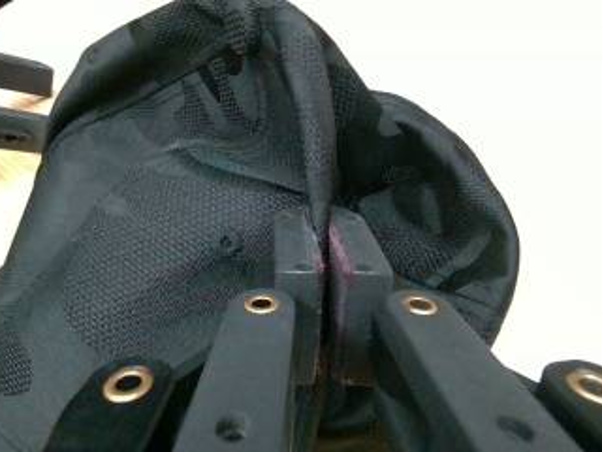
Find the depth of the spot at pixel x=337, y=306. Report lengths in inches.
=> 3.3 inches
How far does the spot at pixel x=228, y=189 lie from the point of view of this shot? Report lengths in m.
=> 0.121 meters
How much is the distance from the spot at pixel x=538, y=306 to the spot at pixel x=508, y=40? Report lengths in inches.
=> 6.6 inches
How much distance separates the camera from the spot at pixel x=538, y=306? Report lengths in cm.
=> 15.8 centimeters
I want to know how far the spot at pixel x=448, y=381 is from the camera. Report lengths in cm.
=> 5.6 centimeters
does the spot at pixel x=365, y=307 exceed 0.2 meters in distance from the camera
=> no
